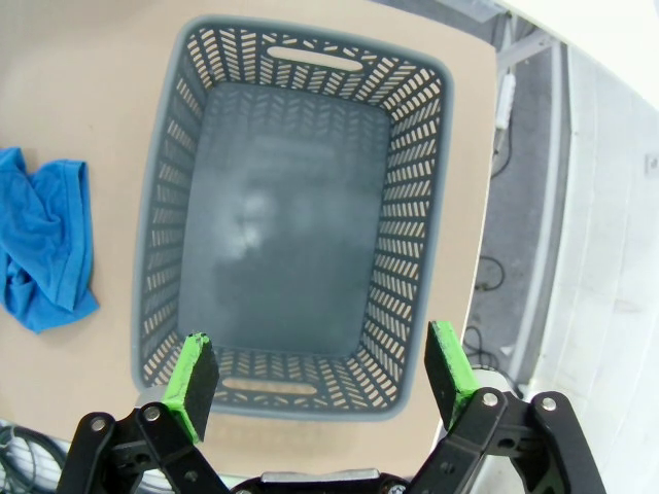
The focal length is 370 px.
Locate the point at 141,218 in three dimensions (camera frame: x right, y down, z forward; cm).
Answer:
(-14.3, -2.6, 25.2)

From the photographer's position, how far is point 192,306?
1.273 ft

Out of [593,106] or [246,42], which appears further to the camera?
[593,106]

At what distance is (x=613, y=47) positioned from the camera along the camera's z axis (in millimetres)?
487

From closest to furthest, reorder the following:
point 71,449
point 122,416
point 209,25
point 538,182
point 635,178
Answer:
1. point 71,449
2. point 209,25
3. point 122,416
4. point 635,178
5. point 538,182

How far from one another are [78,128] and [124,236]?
0.142m

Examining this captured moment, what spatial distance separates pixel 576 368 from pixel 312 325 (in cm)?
155.0

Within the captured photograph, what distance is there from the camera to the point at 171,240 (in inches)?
13.16

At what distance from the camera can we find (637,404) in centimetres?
101.3

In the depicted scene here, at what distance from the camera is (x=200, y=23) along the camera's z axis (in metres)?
0.251

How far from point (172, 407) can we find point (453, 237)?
1.361ft

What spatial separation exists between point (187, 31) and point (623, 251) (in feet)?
5.410

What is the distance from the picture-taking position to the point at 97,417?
0.084m

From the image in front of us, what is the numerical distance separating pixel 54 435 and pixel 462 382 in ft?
1.671

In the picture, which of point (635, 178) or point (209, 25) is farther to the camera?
point (635, 178)

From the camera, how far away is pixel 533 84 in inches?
59.56

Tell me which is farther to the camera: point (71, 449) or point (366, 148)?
point (366, 148)

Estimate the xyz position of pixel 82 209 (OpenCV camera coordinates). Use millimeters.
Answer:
(-279, -49, 349)

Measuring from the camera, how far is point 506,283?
153.6 cm

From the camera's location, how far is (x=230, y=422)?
15.80 inches

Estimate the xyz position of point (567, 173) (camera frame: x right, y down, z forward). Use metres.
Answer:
(1.160, -0.397, 1.571)

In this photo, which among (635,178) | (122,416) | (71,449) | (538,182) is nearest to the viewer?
(71,449)

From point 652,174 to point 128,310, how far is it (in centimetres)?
168.4
